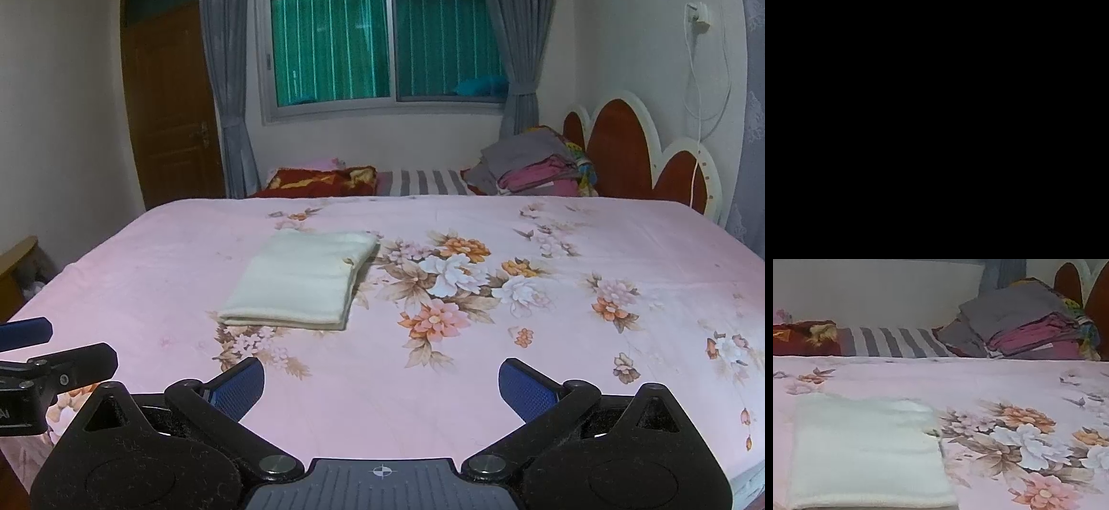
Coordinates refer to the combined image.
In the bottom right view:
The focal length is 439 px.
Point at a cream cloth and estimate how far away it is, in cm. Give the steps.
Pixel: (870, 457)
Edge pixels: (791, 456), (942, 452)
Apparent span = sqrt((942 - 791)^2 + (456 - 452)^2) = 151 px
Actual span ≈ 17.8 cm
Distance from the camera = focal length * actual span / apparent span = 439 * 17.8 / 151 = 51.7 cm
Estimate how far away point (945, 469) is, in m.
0.544
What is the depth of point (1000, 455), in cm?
58.6
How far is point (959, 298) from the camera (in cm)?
229.1
